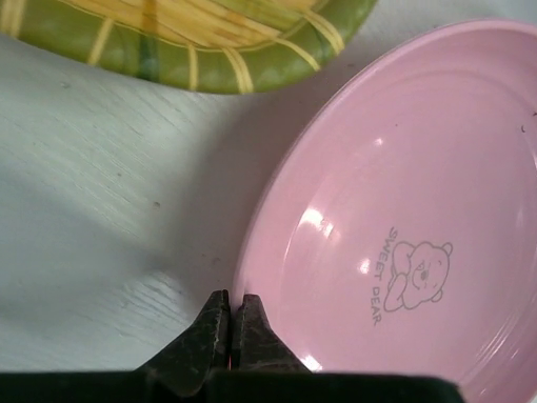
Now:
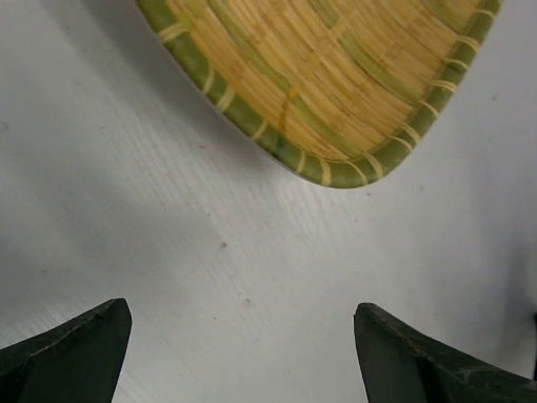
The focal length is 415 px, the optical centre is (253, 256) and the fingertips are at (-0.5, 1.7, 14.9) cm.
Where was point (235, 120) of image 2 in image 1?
[49, 43]
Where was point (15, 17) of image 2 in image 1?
out of view
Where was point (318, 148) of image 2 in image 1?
[223, 34]
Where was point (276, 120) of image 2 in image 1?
[135, 12]
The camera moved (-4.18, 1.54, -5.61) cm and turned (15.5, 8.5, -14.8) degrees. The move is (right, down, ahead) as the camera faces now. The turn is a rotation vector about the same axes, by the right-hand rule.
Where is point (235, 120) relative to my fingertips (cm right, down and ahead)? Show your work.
Match in image 1: (49, 43)
Lens distortion: small
Corrected for the turn = (49, 43) rotated by (-15.5, -8.5, 14.8) degrees = (42, 110)
Disparity in x = 42 - 235 = -193 px
Pixels from centre = 42 - 253 = -211 px
Depth = (focal length * move right - pixels from centre * move ahead) / disparity = (415 * (-4.18) - (-211) * (-5.61)) / (-193) = (-1734.7 - 1183.71) / (-193) = -2918.41 / (-193) = 15.1 cm
Right of the camera = (x - centre x) * depth / focal length = (235 - 253) * 15.1 / 415 = -0.7 cm
Down from the camera = (y - centre y) * depth / focal length = (120 - 256) * 15.1 / 415 = -4.9 cm
From the fingertips = (right, down, depth) - fingertips = (-0.7, -4.9, 15.1) - (-0.5, 1.7, 14.9) = (-0.2, -6.6, 0.2) cm
Would closing now pinch that exact spot? no
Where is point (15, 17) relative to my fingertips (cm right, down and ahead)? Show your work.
Match in image 1: out of view, so can't triangulate
Depth ≈ 14.0 cm
Right of the camera ≈ -8.2 cm
Down from the camera ≈ -8.2 cm
From the fingertips = (right, down, depth) - fingertips = (-8.2, -8.2, 14.0) - (-0.5, 1.7, 14.9) = (-7.7, -9.9, -0.9) cm
Would closing now pinch that exact spot? no
